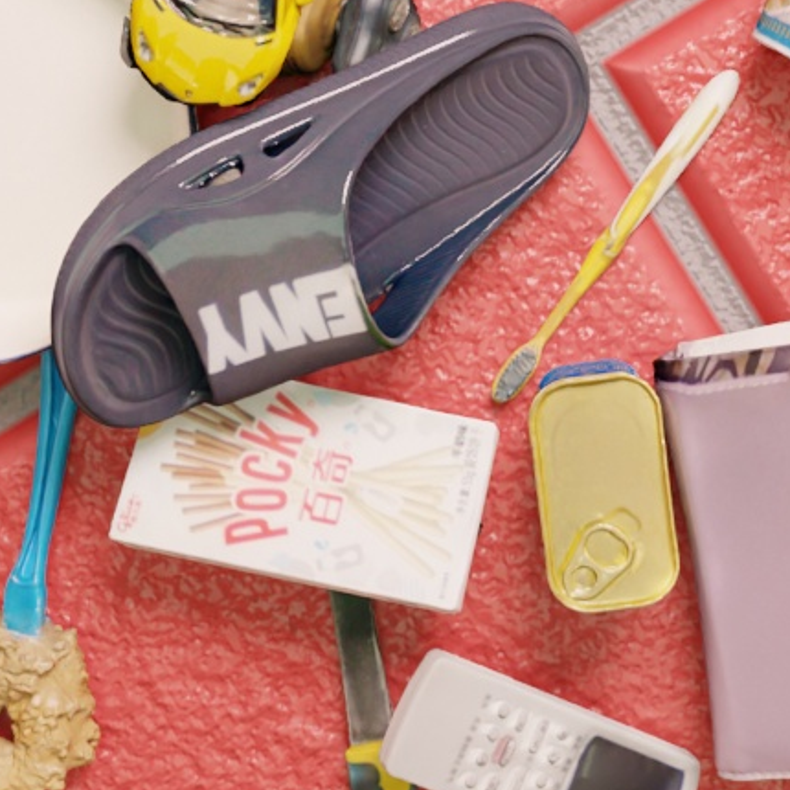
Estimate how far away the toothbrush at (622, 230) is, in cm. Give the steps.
Opposite edges: (737, 71), (492, 399)
Actual size across the view ≈ 19.1 cm
Size in pixels = √((737 - 492)² + (399 - 71)²) = 409 px
Focal length ≈ 1690 px
Distance = focal length · actual size / size in pixels = 1690 · 19.1 / 409 = 78.9 cm
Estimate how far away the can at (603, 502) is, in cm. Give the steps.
Opposite edges: (587, 362), (619, 611)
Actual size across the view ≈ 11.3 cm
Size in pixels = √((619 - 587)² + (611 - 362)²) = 251 px
Distance = focal length · actual size / size in pixels = 1690 · 11.3 / 251 = 76.1 cm
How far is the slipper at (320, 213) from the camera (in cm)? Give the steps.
Opposite edges: (52, 352), (588, 108)
Actual size across the view ≈ 24.8 cm
Size in pixels = √((588 - 52)² + (352 - 108)²) = 589 px
Distance = focal length · actual size / size in pixels = 1690 · 24.8 / 589 = 71.2 cm
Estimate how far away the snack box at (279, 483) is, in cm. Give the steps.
Opposite edges: (132, 451), (480, 522)
Actual size across the view ≈ 15.8 cm
Size in pixels = √((480 - 132)² + (522 - 451)²) = 355 px
Distance = focal length · actual size / size in pixels = 1690 · 15.8 / 355 = 75.2 cm
